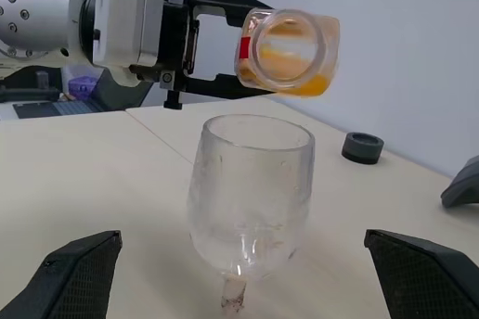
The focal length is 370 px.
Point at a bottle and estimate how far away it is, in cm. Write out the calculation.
Position in the image: (299, 35)
Endpoints: (240, 42), (337, 60)
Size in the image = √((337 − 240)² + (60 − 42)²) = 99 px
Physical size ≈ 5.5 cm
Depth = focal length × physical size ÷ size in the image = 370 × 5.5 ÷ 99 = 20.6 cm
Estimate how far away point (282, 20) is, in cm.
19.2
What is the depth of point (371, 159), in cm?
62.3
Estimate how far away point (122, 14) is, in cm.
18.8
